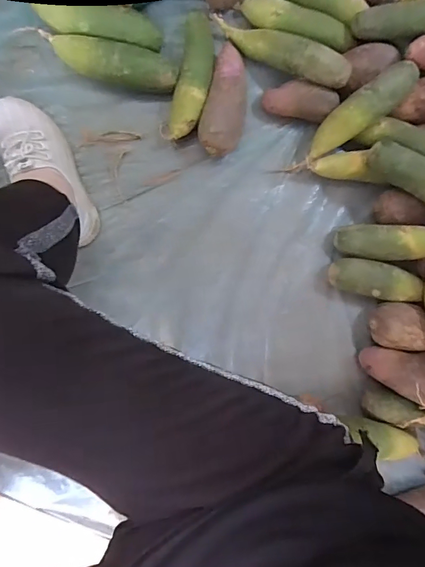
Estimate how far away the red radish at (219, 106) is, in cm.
61.9
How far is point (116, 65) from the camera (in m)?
0.571
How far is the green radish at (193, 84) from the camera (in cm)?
62.3
